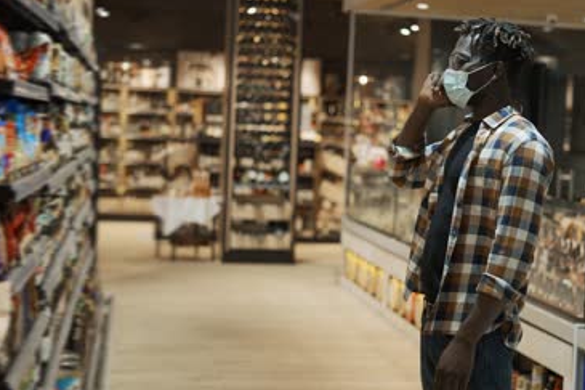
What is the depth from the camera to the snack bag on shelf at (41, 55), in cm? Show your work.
Edges: (41, 32), (38, 79)
Actual size across the line of sight ≈ 17.0 cm
Size in the image = √((41 - 38)² + (79 - 32)²) = 47 px
Focal length ≈ 1050 px
Depth = focal length × actual size / size in the image = 1050 × 17.0 / 47 = 379.8 cm
